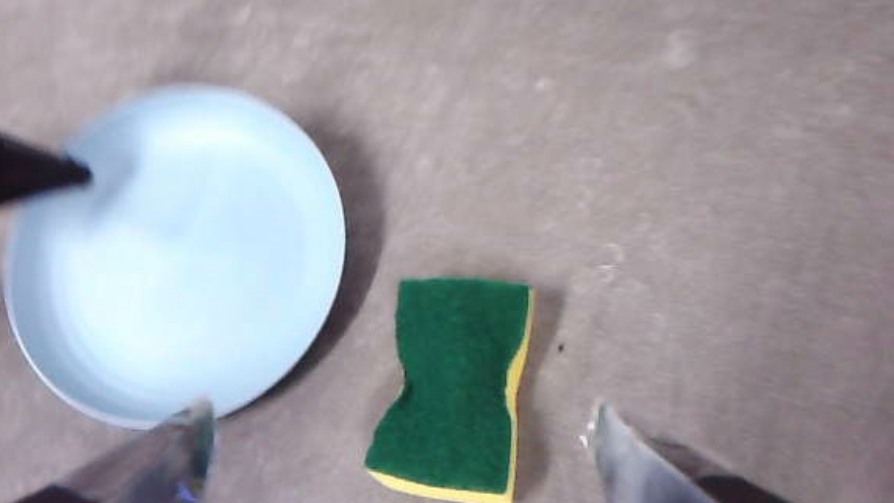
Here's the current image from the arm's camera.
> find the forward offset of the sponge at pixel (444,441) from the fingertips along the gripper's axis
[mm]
Around 151 mm forward.
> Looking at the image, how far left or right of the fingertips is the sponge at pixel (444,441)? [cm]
That's 1.8 cm to the right.
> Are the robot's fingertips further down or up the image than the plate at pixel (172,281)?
In the image, the robot's fingertips appear further down.
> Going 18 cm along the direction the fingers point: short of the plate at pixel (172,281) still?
Yes
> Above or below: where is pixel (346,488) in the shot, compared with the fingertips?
Pixel (346,488) appears below the fingertips in the shot.
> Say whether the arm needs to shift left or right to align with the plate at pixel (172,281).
left
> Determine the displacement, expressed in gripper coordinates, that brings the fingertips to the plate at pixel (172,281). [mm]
The gripper should go 145 mm to the left, 86 mm down and 295 mm forward.
